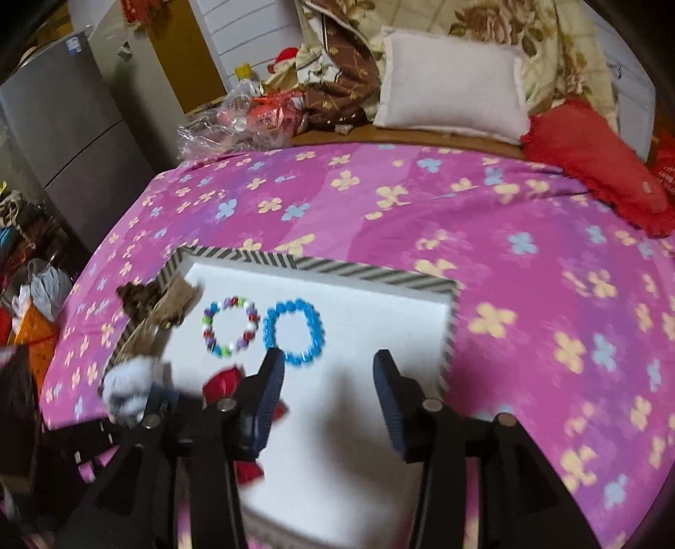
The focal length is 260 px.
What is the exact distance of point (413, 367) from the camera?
0.606ft

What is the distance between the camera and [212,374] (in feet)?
0.725

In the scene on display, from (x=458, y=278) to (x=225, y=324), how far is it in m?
0.237

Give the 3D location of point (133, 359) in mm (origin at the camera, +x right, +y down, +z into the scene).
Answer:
(-200, 73, 207)

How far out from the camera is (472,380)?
0.167 m

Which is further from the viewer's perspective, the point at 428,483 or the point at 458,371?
the point at 458,371

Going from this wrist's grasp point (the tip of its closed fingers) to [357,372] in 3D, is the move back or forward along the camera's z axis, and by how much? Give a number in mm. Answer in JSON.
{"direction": "forward", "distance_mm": 65}

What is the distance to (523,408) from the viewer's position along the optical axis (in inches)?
5.47

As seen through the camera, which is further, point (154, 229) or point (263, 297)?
point (154, 229)

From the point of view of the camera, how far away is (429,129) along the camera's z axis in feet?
1.633

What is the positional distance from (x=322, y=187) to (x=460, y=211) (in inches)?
8.14

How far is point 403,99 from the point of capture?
49.5cm

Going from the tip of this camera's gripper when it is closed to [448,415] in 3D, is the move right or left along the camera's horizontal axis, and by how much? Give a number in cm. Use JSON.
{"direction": "right", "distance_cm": 3.8}

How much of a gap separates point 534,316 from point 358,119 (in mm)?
629

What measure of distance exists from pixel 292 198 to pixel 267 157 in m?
0.222

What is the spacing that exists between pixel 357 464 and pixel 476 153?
46.9 cm

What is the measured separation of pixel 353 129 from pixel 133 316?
2.136 feet

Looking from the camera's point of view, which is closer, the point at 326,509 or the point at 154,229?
the point at 326,509

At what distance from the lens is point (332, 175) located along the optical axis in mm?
382

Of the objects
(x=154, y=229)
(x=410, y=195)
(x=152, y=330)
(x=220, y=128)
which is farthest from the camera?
(x=220, y=128)

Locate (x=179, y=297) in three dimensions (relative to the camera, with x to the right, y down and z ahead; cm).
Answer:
(-16.7, 1.0, 26.0)

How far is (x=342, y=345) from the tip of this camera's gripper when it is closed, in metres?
0.083

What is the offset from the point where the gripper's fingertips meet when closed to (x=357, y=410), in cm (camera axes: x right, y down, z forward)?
(2.3, 5.4, 4.7)

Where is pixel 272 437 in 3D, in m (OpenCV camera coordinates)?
(-0.042, 0.117, 0.177)

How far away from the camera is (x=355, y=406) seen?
0.588ft

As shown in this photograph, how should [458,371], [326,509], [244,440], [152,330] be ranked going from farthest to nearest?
[152,330] → [458,371] → [326,509] → [244,440]

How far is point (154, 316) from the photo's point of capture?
24.3 centimetres
